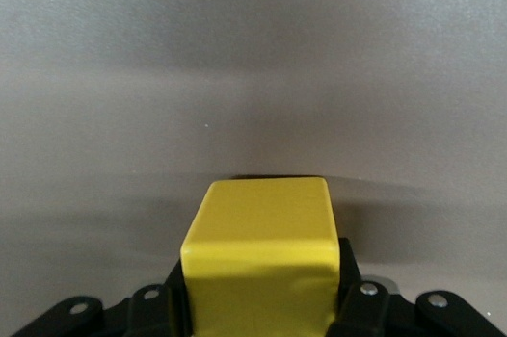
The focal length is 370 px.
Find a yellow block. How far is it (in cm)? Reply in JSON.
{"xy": [260, 247], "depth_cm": 11.7}
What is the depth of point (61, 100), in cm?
16.5
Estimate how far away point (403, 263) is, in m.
0.168
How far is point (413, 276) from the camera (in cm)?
16.9
